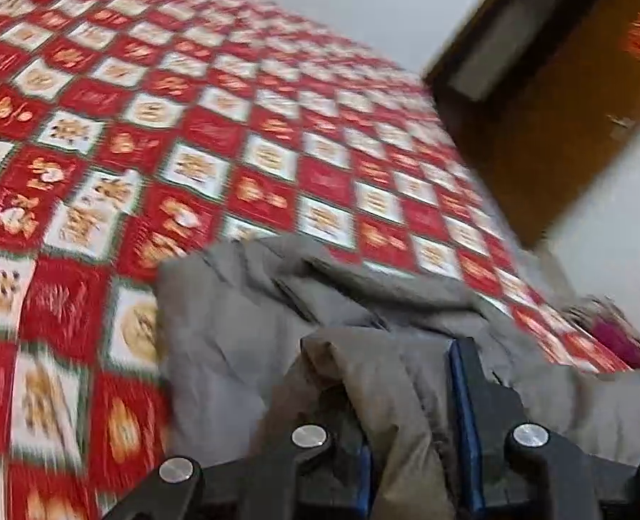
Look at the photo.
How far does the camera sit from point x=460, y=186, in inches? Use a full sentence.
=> Point x=460, y=186 sits 40 in from the camera.
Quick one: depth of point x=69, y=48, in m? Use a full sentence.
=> The distance between the lens and point x=69, y=48 is 0.61 m.
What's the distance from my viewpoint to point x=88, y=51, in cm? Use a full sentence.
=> The z-distance from the camera to point x=88, y=51 is 63 cm.
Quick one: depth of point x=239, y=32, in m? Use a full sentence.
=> The camera sees point x=239, y=32 at a depth of 0.98 m.
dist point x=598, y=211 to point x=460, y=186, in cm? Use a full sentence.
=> The vector from point x=598, y=211 to point x=460, y=186 has a length of 145 cm.
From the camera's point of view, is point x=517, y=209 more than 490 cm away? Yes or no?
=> no
